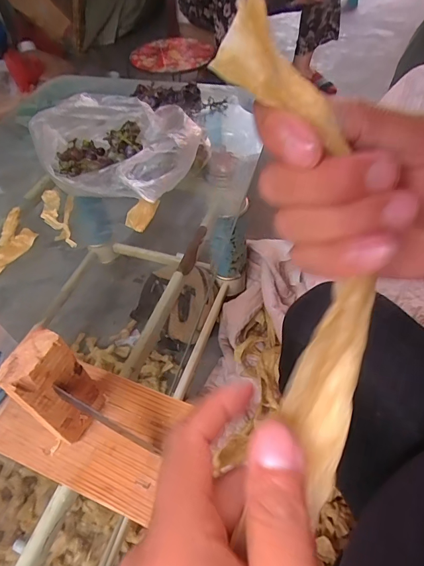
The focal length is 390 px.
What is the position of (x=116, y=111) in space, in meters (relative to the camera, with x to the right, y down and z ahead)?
(-0.131, -0.234, 0.530)

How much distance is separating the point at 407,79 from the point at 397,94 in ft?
0.137

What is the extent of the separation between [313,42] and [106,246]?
119.6 centimetres

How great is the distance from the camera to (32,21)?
1923 millimetres

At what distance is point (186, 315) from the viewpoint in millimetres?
817

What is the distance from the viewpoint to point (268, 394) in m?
0.739

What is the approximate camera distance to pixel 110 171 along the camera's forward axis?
1.680 ft

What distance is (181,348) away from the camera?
33.68 inches

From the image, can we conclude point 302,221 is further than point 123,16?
No

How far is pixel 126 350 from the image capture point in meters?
0.870

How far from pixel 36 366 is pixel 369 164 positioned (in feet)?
0.694

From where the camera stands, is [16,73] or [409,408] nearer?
[409,408]

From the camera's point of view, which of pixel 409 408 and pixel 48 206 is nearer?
pixel 409 408

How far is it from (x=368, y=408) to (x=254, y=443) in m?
0.267

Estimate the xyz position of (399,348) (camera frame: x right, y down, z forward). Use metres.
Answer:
(0.175, 0.061, 0.361)

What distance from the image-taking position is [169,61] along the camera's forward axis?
1177 mm

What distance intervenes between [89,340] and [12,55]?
4.088ft

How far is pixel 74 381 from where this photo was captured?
27.1cm

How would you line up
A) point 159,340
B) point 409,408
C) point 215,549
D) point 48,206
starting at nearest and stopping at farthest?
point 215,549, point 409,408, point 48,206, point 159,340

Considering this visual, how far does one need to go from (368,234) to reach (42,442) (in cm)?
28.2

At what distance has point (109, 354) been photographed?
2.739 feet

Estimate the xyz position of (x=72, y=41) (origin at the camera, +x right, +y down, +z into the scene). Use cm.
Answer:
(-67.0, -116.0, 185.9)

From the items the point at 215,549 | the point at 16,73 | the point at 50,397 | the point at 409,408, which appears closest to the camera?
the point at 215,549
